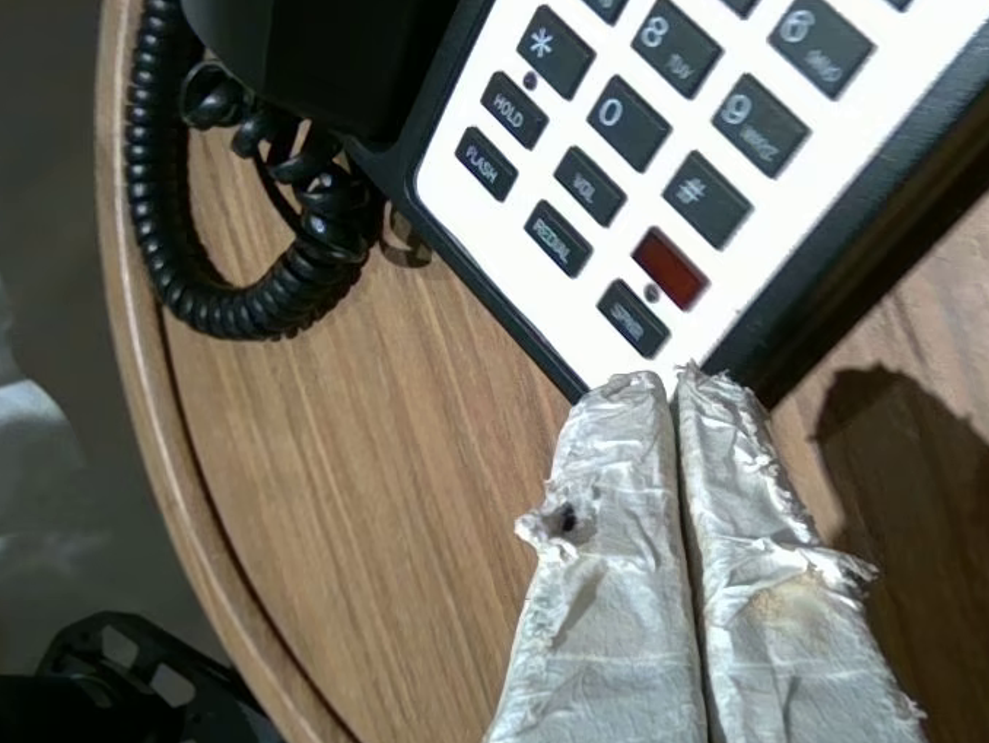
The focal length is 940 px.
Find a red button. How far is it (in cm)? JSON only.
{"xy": [671, 270], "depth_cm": 16.8}
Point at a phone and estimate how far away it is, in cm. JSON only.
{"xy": [677, 121], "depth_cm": 16.0}
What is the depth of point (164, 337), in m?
0.308
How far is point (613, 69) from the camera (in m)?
0.164
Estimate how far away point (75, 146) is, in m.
0.482
